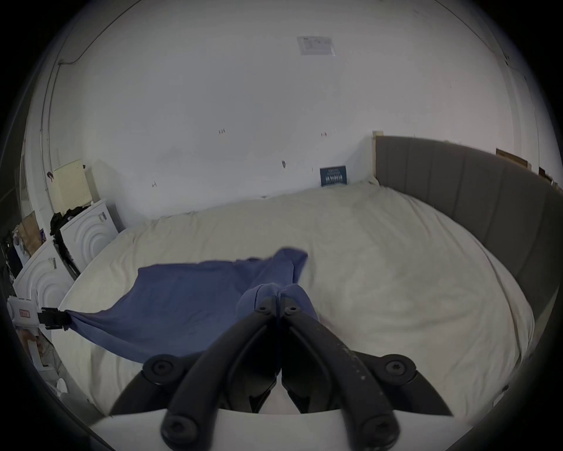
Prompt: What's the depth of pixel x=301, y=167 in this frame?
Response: about 0.993 metres

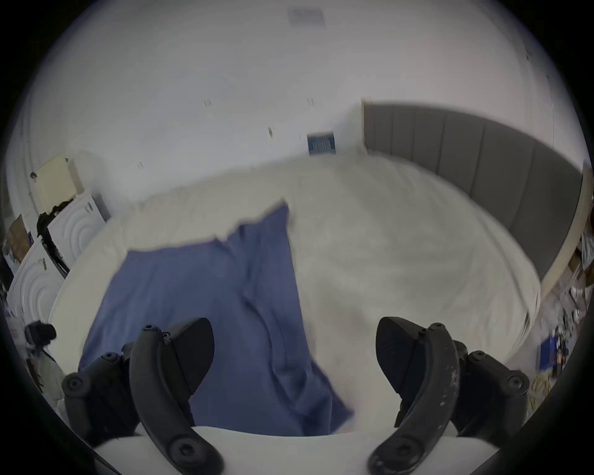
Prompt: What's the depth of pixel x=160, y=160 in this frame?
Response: about 0.884 metres

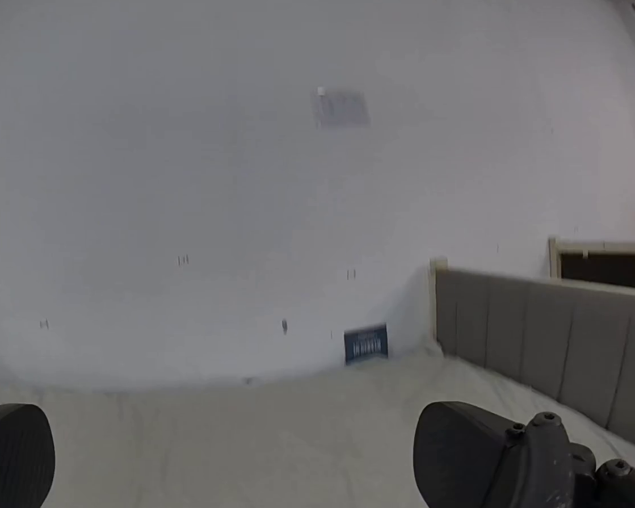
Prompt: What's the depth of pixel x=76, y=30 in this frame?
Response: about 0.916 metres

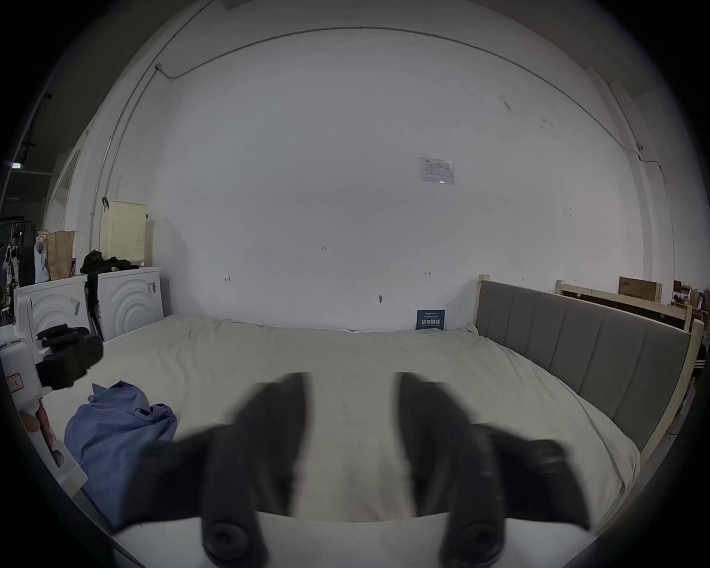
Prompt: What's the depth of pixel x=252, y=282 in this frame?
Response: about 1.195 metres

